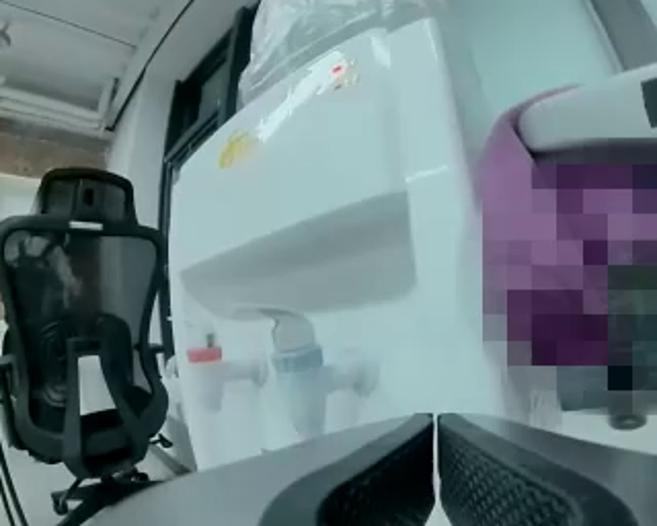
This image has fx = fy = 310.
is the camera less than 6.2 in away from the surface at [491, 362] yes
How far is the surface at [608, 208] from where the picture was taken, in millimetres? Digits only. 93
